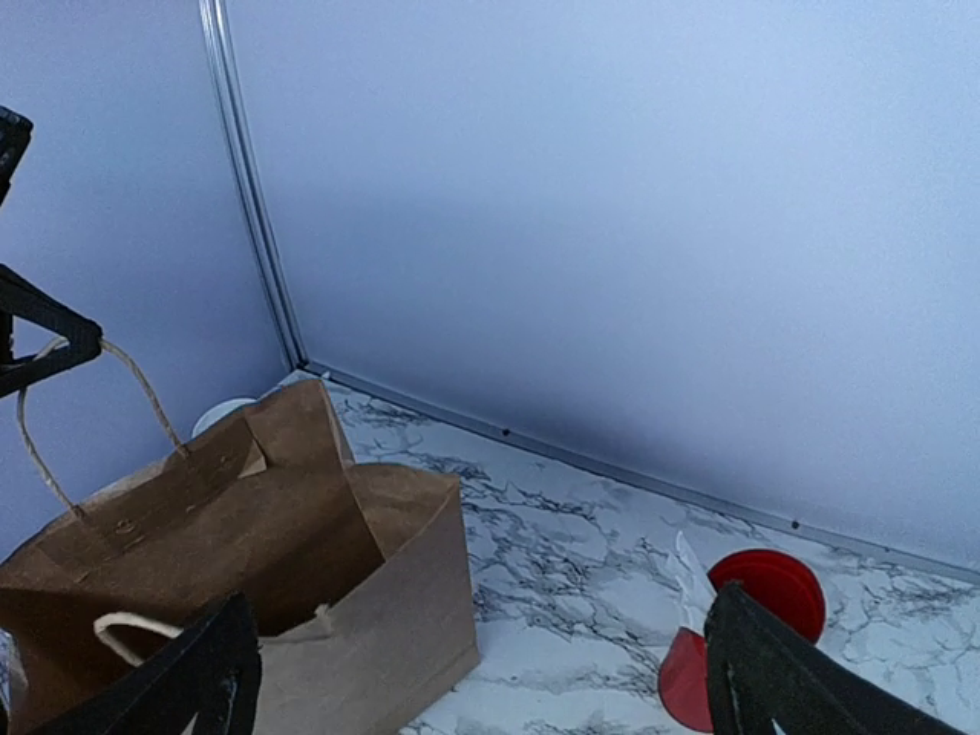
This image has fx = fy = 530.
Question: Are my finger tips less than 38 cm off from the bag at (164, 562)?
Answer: yes

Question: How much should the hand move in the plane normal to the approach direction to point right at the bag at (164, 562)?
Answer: 19.5 cm left; 14.4 cm down

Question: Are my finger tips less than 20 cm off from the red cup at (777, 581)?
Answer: no

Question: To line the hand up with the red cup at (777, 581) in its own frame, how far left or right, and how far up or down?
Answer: 24.1 cm right; 22.5 cm down

